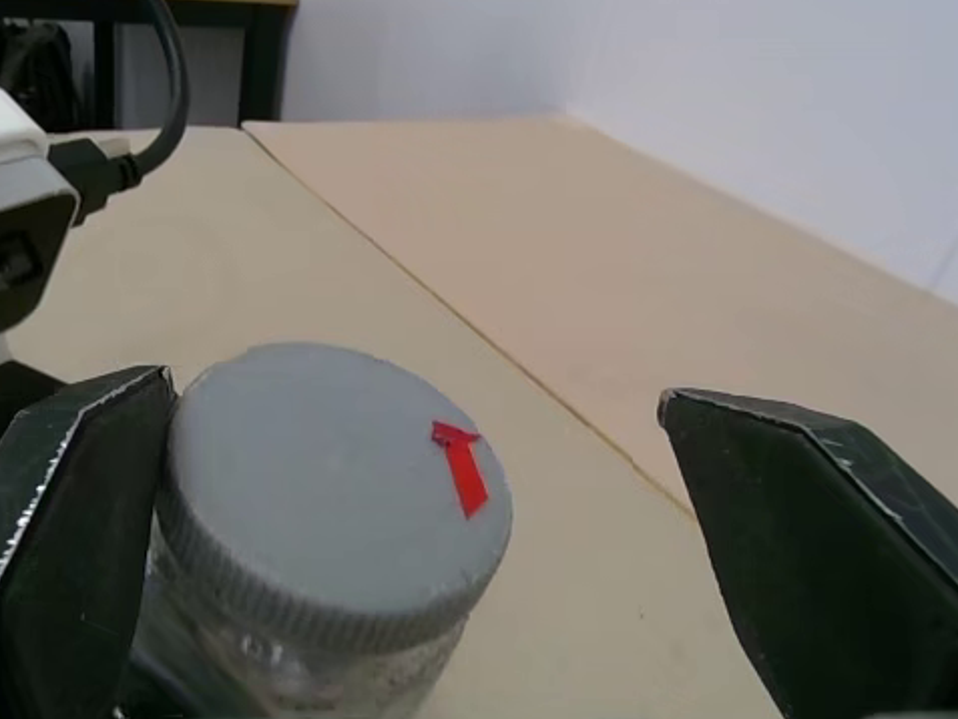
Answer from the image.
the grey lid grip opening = 40 millimeters
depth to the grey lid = 89 millimeters
